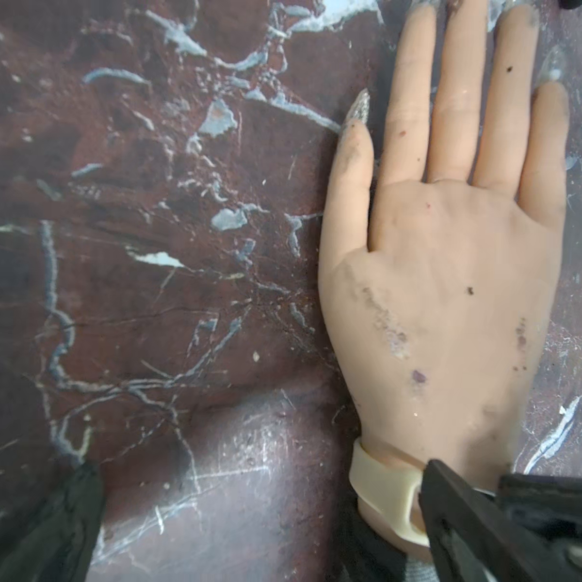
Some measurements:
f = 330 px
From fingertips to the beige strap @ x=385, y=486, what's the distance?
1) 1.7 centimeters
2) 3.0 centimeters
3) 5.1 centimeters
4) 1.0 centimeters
3)
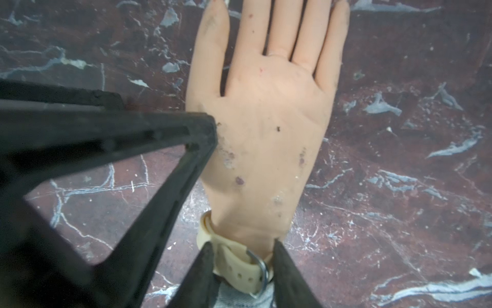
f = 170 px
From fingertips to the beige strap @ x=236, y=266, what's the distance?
0.9 centimeters
